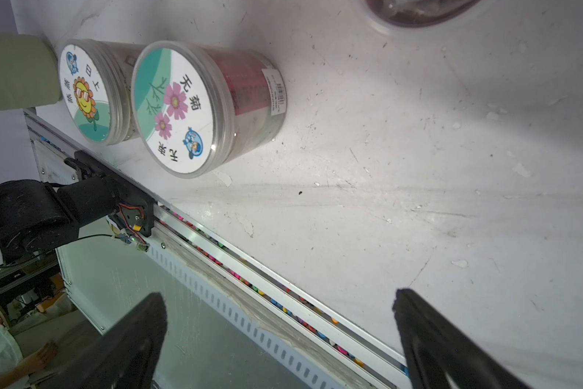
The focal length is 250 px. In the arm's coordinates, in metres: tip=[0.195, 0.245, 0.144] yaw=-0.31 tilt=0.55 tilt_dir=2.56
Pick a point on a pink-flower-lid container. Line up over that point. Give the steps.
Pink-flower-lid container: pixel (207, 96)
Going straight down, the gripper lands at: (361, 184)
Gap right in the image ≈ -0.073 m
Gap up in the image ≈ 0.067 m
Image right, in the arm's axes = (cos(yaw), sin(yaw)) = (cos(-0.31), sin(-0.31)) = (0.952, -0.305)
Image up, in the arm's axes = (-sin(yaw), cos(yaw)) = (0.305, 0.952)
Move = gap right * image right + gap up * image up = -0.073 * (0.952, -0.305) + 0.067 * (0.305, 0.952) = (-0.049, 0.086) m
Goal = tip + move = (0.195, 0.245) + (-0.049, 0.086) = (0.146, 0.331) m
Length of the move = sqrt((-0.049)^2 + 0.086^2) = 0.099 m
Lined up to begin with (within 0.02 m)? 0.099 >= 0.02, so no
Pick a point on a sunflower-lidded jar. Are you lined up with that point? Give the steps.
Sunflower-lidded jar: pixel (97, 65)
Going straight down, the gripper lands at: (361, 184)
Gap right in the image ≈ -0.186 m
Gap up in the image ≈ 0.083 m
Image right, in the arm's axes = (cos(yaw), sin(yaw)) = (cos(-0.31), sin(-0.31)) = (0.952, -0.305)
Image up, in the arm's axes = (-sin(yaw), cos(yaw)) = (0.305, 0.952)
Move = gap right * image right + gap up * image up = -0.186 * (0.952, -0.305) + 0.083 * (0.305, 0.952) = (-0.152, 0.136) m
Goal = tip + move = (0.195, 0.245) + (-0.152, 0.136) = (0.043, 0.381) m
Length of the move = sqrt((-0.152)^2 + 0.136^2) = 0.204 m
Lined up (within 0.02 m)? 0.204 >= 0.02, so no
